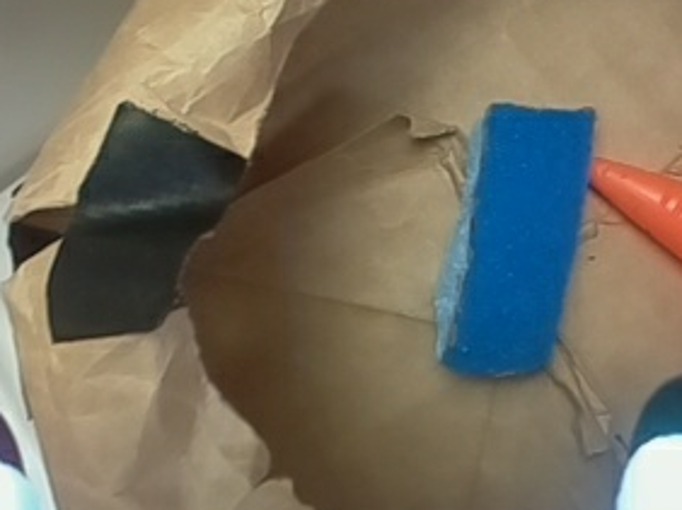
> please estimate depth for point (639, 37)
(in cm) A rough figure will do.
Roughly 22 centimeters
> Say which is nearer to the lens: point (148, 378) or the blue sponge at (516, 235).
Point (148, 378)
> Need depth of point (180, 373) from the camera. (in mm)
Roughly 132 millimeters
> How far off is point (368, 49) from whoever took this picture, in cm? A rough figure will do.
Roughly 22 centimeters
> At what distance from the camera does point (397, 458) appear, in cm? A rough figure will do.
Roughly 23 centimeters
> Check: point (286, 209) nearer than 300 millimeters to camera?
Yes
